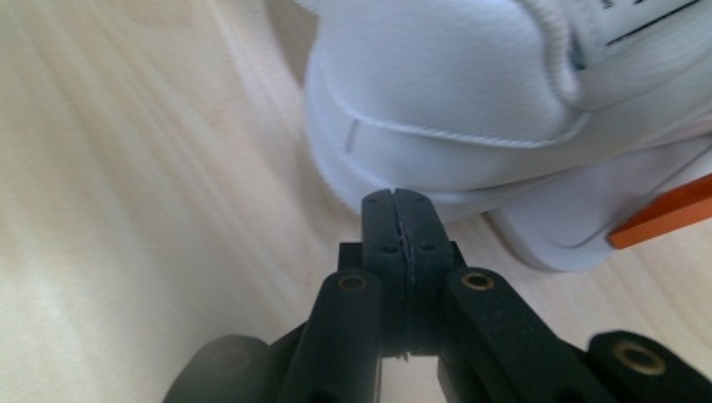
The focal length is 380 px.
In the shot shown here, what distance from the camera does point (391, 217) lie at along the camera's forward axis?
9.5 cm

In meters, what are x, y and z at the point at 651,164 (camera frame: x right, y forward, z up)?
(0.139, 0.176, 0.017)

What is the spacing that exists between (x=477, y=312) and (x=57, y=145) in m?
0.185

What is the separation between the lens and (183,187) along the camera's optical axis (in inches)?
6.46

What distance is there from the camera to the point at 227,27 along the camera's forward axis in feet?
0.596

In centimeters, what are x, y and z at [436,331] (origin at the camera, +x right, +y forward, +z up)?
(1.7, 8.1, -2.8)

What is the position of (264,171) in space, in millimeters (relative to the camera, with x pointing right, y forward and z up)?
(-40, 168, 13)

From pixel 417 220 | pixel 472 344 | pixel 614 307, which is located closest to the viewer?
pixel 472 344

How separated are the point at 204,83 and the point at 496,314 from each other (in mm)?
162

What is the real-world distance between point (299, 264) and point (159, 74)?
108 mm

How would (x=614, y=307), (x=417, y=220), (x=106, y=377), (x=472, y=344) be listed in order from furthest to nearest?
(x=614, y=307)
(x=106, y=377)
(x=417, y=220)
(x=472, y=344)

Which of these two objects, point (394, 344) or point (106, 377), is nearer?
point (394, 344)

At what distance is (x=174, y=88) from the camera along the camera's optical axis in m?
0.173

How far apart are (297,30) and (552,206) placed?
14.4cm

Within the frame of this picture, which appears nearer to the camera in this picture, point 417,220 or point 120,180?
point 417,220

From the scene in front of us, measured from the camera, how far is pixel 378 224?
92mm

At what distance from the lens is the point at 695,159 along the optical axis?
17.9 centimetres

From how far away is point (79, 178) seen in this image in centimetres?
16.2

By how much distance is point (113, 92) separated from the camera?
0.171 m

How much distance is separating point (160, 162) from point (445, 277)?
14.0cm

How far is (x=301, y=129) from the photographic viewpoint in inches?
6.83

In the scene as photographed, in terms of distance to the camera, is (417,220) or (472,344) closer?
(472,344)
